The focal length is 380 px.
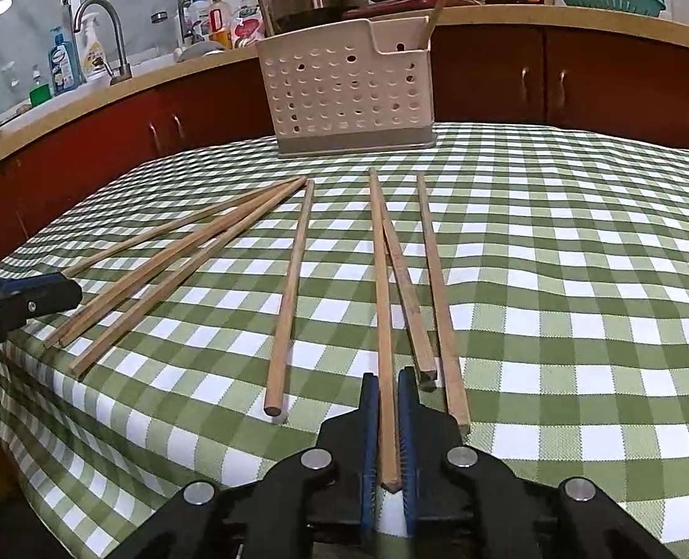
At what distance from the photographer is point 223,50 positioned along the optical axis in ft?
3.183

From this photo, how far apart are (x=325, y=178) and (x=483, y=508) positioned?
31.3 cm

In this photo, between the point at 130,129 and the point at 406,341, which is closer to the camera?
the point at 406,341

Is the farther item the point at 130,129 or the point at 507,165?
the point at 130,129

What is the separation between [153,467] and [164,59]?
1.503 meters

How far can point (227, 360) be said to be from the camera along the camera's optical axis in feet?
0.521

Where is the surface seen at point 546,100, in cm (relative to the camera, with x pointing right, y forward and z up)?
(35.0, 55.4, 32.5)

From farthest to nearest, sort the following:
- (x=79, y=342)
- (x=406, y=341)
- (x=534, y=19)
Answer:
(x=534, y=19) > (x=79, y=342) > (x=406, y=341)

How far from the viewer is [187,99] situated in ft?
2.600

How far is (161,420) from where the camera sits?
0.135 m

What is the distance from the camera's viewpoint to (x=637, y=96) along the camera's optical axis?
0.426 metres

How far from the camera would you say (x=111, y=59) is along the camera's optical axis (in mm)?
1038

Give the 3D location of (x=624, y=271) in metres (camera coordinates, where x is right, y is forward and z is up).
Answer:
(0.145, 0.159, 0.006)

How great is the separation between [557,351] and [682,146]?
0.598m

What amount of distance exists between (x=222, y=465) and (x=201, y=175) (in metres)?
0.408

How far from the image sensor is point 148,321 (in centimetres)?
19.7

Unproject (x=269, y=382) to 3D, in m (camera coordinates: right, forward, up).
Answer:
(-0.028, 0.134, -0.037)

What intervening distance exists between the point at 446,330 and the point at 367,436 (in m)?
0.070

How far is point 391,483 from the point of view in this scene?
9.7 centimetres

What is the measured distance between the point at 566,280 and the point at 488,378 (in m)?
0.075

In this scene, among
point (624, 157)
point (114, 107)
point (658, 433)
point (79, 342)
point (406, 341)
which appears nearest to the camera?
point (658, 433)

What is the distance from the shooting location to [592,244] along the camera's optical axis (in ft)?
0.604
